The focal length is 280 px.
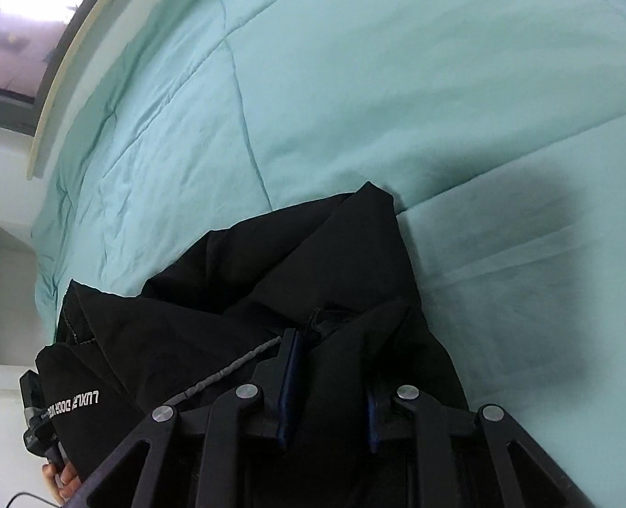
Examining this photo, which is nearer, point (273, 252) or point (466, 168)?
point (466, 168)

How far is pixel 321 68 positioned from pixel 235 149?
0.105 metres

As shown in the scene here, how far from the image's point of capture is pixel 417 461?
0.158 ft

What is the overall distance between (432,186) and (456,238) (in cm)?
3.2

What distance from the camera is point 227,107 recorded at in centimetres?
25.7

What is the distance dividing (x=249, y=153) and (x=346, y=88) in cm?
9.9

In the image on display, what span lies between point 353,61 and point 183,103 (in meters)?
0.255

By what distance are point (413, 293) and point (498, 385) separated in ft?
0.225

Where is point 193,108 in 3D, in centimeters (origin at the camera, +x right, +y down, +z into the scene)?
(-15.0, -18.2, 29.5)

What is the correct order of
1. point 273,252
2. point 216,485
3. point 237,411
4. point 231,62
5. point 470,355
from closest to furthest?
point 216,485 → point 237,411 → point 470,355 → point 273,252 → point 231,62

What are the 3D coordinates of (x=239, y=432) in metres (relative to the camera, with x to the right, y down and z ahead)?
(-0.020, 0.045, 0.060)

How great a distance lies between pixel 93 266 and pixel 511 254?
66.2 centimetres

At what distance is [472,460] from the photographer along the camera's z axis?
0.170ft

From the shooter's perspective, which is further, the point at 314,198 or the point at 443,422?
the point at 314,198

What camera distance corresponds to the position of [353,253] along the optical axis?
0.147 m

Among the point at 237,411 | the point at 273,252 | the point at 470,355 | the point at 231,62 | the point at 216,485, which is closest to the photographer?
the point at 216,485

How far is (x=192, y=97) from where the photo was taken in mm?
302

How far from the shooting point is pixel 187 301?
0.610 ft

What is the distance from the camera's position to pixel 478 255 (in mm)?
124

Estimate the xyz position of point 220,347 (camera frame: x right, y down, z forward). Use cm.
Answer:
(-5.1, 5.1, 14.3)

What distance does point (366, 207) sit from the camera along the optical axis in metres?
0.151

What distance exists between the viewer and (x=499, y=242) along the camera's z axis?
0.389 ft

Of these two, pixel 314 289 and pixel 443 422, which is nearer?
pixel 443 422
